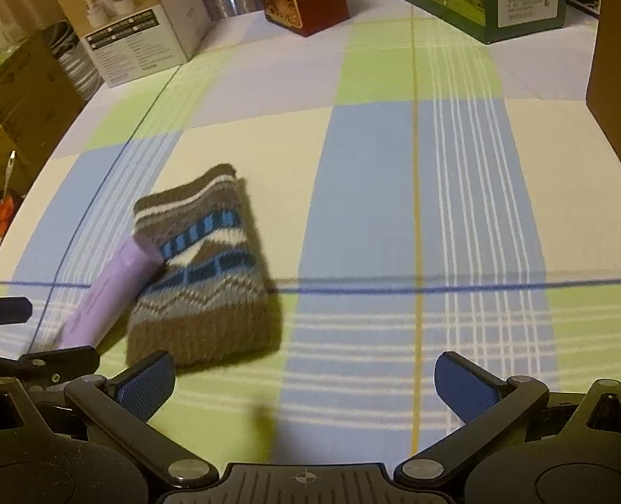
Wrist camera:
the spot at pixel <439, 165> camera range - 26 cm
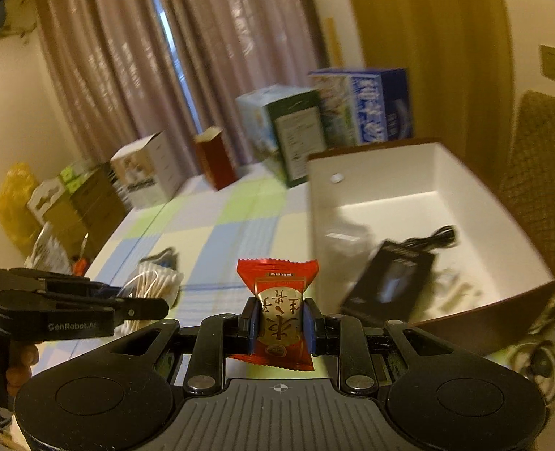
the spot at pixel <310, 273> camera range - 14 cm
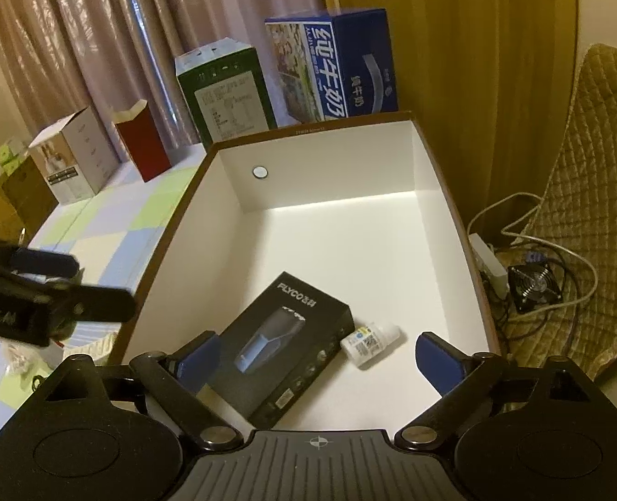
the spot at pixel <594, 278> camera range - 47 cm
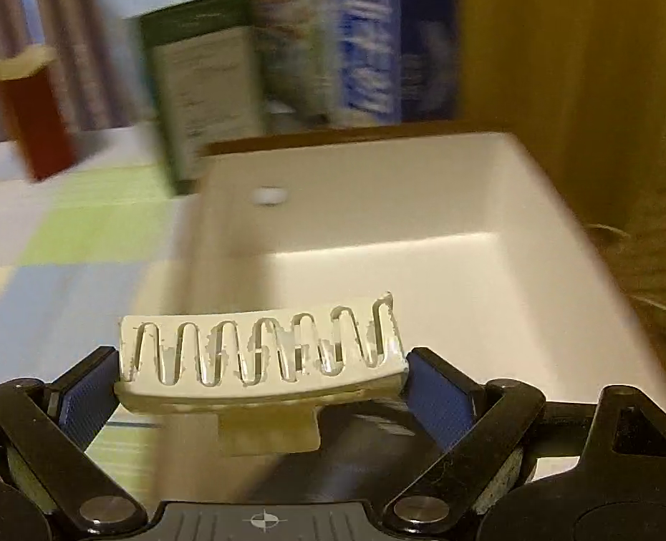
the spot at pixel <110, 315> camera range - 43 cm
